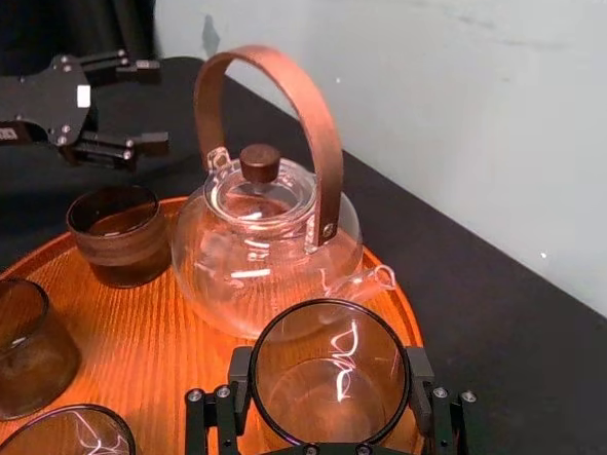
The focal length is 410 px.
Is the tray @ (x=148, y=332) more than 100 mm from where the picture was taken? Yes or no?
Yes
Tell me the distance from the viewpoint to point (x=572, y=401). Measure in mm. Leave out the unit.
265
Identify the one closer to the camera: point (x=66, y=452) or point (x=173, y=374).
point (x=66, y=452)
What's the distance between point (x=572, y=401) and the tray @ (x=148, y=332) (mm)? Leave out the unit.
306
Range to point (x=597, y=67) (mm)? Leave out the unit.
265
Which of the two, point (x=586, y=435) or point (x=373, y=184), is further from the camera?
point (x=373, y=184)
